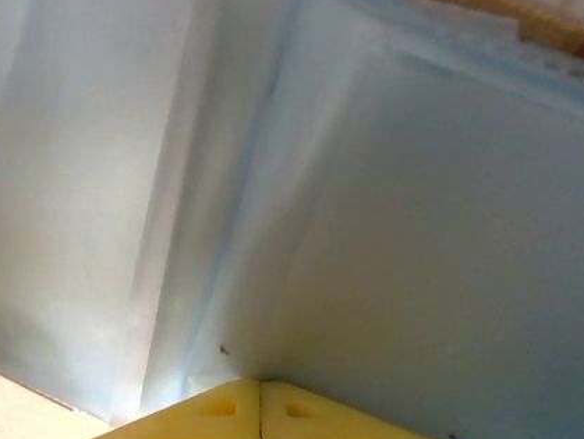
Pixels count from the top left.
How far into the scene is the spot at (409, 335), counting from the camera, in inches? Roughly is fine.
around 3 inches
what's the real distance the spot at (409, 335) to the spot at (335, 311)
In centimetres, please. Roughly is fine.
around 1 centimetre
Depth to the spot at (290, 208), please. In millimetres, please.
around 65 millimetres
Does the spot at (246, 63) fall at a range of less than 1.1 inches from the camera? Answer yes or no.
no
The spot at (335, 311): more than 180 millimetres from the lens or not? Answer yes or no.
no
